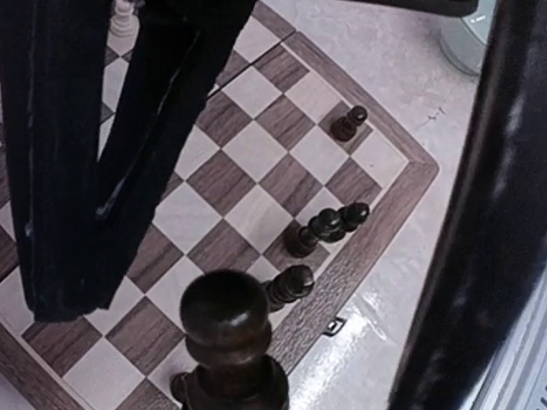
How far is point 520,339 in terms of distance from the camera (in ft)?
1.106

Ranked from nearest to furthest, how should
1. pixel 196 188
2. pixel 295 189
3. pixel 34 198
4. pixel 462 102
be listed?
pixel 34 198 < pixel 196 188 < pixel 295 189 < pixel 462 102

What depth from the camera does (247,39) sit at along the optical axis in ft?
1.046

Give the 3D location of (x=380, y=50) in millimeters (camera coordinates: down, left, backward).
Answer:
(-132, -92, -394)

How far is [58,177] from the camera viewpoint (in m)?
0.065

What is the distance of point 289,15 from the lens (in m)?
0.376

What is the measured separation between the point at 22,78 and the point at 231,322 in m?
0.043

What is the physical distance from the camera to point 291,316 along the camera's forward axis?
0.862 ft

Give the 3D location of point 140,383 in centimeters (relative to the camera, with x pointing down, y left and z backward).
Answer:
(8.9, 6.6, -22.5)

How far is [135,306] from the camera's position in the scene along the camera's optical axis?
9.32 inches

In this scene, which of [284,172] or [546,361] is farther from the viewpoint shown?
[546,361]

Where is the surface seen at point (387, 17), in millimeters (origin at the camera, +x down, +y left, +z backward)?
(-171, -105, -413)

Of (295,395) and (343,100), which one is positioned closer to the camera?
(295,395)

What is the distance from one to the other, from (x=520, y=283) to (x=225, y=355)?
0.039m

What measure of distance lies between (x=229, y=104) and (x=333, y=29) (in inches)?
5.71

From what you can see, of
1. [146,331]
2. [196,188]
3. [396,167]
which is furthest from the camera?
[396,167]

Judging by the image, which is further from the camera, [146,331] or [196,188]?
[196,188]

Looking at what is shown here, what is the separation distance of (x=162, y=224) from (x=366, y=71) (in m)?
0.217

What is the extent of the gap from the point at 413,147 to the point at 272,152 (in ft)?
0.353

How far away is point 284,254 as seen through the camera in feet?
0.898

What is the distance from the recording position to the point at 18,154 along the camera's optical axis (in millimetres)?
62

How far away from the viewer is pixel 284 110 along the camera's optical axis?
1.007 ft
